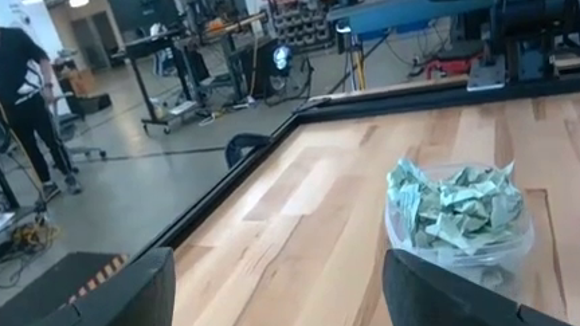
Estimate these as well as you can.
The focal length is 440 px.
### what depth is the spot at (262,22) at
Seen from the camera, the spot at (262,22) lies at a depth of 4.1 m.

### Depth to the spot at (153,19), please.
The depth of the spot at (153,19) is 4.0 m.

### Give me the depth of the spot at (559,26).
From the viewpoint of this photo, the spot at (559,26) is 0.6 m away.

### How far away does the spot at (105,77) sit from the point where this was shot?
From the viewpoint of this photo, the spot at (105,77) is 4.6 m away.

### Need depth of the spot at (36,262) from the camera.
From the look of it, the spot at (36,262) is 2.3 m from the camera.

### Which is at less depth: the spot at (202,199) or the spot at (100,75)?
Of the spot at (202,199) and the spot at (100,75), the shallower in depth is the spot at (202,199).

### Any idea how far the spot at (559,26) is from the spot at (262,22)?
The Euclidean distance from the spot at (559,26) to the spot at (262,22) measures 3.7 m.

